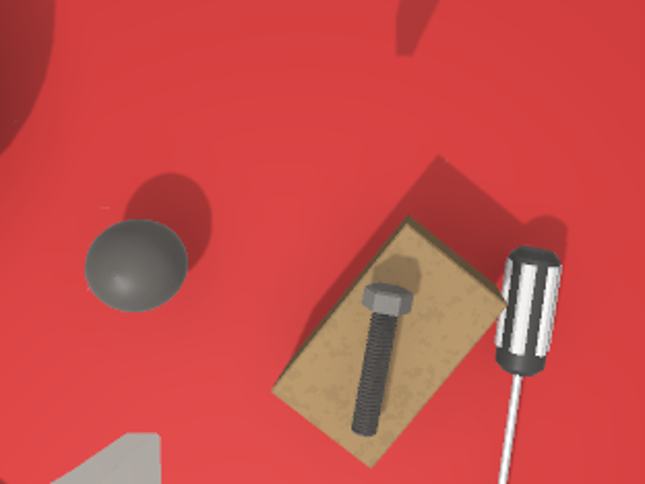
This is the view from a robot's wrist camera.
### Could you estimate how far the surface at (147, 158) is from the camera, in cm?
26.7

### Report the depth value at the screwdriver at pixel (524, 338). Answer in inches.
9.0

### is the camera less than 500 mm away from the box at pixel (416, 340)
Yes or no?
Yes.

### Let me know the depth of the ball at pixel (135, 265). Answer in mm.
236

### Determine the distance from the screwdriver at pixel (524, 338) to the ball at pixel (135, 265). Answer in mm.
152

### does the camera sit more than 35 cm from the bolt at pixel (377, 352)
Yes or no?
No.

